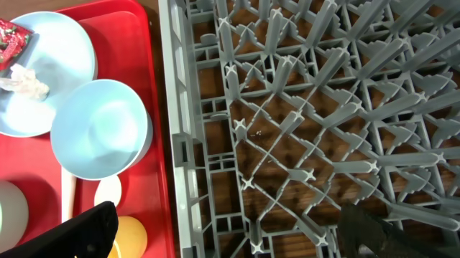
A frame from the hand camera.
the plate at (58,54) approach depth from the jaw tips = 28.1cm
the plate at (58,54) left-right relation to gripper = Left
fingertip advance needed to reach the red wrapper = 28.2cm
horizontal and vertical end effector correction for the red wrapper = 30.6cm left / 5.5cm up
the plate at (58,54) vertical alignment error from the gripper axis, hand camera = 3.0cm up
fingertip plane to the light blue bowl at (101,127) = 21.2cm
required lateral move for the light blue bowl at (101,127) = Left
